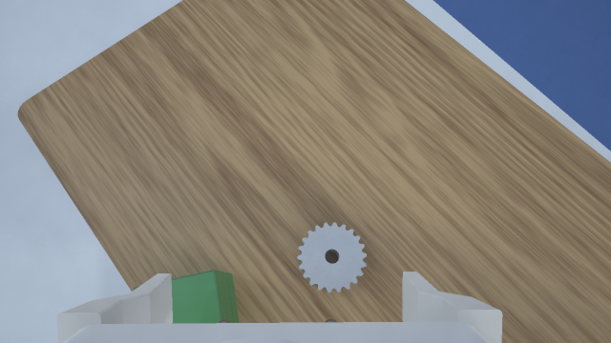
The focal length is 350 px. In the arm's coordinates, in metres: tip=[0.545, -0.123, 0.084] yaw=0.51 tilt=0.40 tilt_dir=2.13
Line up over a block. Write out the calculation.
Block: at (203, 298)
Where the gripper would land: (295, 296)
Error right in the image ≈ -0.046 m
Error up in the image ≈ -0.001 m
Image right, in the arm's axes = (cos(yaw), sin(yaw)) = (cos(0.51), sin(0.51)) = (0.873, 0.488)
Image up, in the arm's axes = (-sin(yaw), cos(yaw)) = (-0.488, 0.873)
Move = error right × image right + error up × image up = -0.046 × (0.873, 0.488) + (-0.001) × (-0.488, 0.873) = (-0.040, -0.023) m
Goal = tip + move = (0.545, -0.123) + (-0.040, -0.023) = (0.505, -0.146) m
Distance to move = √((-0.040)² + (-0.023)²) = 0.046 m
Already lined up (within 0.02 m)? 0.046 ≥ 0.02, so no
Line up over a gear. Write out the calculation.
Gear: at (345, 252)
Where the gripper would land: (295, 296)
Error right in the image ≈ 0.032 m
Error up in the image ≈ 0.027 m
Image right, in the arm's axes = (cos(yaw), sin(yaw)) = (cos(0.51), sin(0.51)) = (0.873, 0.488)
Image up, in the arm's axes = (-sin(yaw), cos(yaw)) = (-0.488, 0.873)
Move = error right × image right + error up × image up = 0.032 × (0.873, 0.488) + 0.027 × (-0.488, 0.873) = (0.015, 0.039) m
Goal = tip + move = (0.545, -0.123) + (0.015, 0.039) = (0.560, -0.084) m
Distance to move = √(0.015² + 0.039²) = 0.042 m
Already lined up (within 0.02 m)? 0.042 ≥ 0.02, so no
